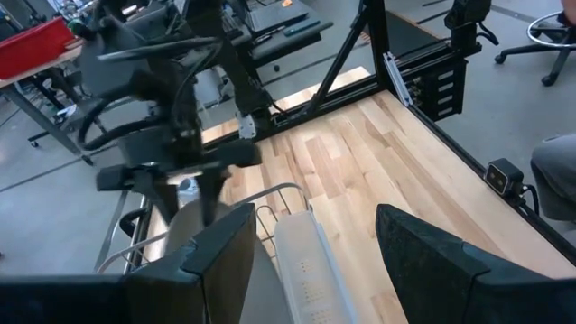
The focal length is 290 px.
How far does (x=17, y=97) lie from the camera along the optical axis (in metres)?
2.568

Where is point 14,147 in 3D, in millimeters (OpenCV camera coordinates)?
(-3686, -194, 3939)

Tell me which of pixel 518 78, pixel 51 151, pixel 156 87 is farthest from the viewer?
pixel 51 151

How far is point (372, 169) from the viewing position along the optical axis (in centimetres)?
63.3

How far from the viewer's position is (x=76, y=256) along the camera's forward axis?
6.658ft

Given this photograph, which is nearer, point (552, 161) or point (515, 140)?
point (552, 161)

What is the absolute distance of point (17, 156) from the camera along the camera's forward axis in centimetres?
368.9

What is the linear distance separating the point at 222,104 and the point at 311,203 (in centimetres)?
260.9

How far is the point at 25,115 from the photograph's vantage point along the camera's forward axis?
4.696m

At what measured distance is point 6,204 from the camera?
288.9cm

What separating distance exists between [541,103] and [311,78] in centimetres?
174.7

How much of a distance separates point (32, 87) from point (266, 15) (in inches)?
135.87

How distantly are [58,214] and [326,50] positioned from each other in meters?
2.932

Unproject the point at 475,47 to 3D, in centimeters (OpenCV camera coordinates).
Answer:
(51.4, -31.5, 79.3)

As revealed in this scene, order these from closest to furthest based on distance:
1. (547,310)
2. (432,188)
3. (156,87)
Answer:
(547,310)
(156,87)
(432,188)

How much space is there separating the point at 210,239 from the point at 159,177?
282mm

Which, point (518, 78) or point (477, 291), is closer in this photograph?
point (477, 291)

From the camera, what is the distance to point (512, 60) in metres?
2.049

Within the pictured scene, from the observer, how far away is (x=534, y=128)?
1.588 metres

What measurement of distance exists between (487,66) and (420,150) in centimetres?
198.0

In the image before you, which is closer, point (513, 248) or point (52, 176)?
point (513, 248)

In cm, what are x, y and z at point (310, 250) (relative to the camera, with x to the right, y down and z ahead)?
(2.9, 11.8, 39.0)

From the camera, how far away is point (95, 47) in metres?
0.270
